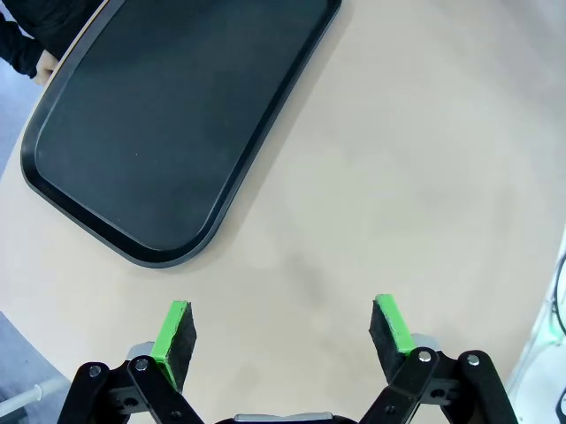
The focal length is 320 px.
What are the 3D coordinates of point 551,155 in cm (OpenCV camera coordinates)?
(27.9, -6.6, 24.2)

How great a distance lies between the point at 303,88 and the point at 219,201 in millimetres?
123

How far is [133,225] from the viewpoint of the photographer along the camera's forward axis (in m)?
0.260

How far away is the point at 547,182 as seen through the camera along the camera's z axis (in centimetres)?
23.9

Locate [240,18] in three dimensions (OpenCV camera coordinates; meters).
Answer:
(-0.042, -0.200, 0.276)

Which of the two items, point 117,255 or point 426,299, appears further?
point 117,255

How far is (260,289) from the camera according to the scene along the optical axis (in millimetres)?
250

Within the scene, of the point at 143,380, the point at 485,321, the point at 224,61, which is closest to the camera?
the point at 143,380

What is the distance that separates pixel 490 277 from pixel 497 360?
3.19 inches

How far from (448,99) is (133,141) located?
0.296 meters

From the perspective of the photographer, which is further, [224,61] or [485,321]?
[224,61]

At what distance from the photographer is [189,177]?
0.855 feet

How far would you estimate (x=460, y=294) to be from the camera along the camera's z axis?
237mm

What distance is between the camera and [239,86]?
0.876 ft

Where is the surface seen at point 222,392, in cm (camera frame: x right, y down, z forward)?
(-5.0, 14.8, 24.2)

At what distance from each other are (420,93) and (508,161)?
10.6cm

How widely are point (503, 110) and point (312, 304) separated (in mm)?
262

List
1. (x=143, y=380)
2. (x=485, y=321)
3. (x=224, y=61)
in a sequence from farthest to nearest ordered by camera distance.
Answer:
(x=224, y=61)
(x=485, y=321)
(x=143, y=380)

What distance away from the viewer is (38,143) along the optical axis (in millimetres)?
280

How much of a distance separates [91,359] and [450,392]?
0.999 feet

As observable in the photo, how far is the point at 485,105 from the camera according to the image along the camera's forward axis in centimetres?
25.2

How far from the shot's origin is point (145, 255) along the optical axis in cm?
24.8

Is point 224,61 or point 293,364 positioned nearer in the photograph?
point 293,364
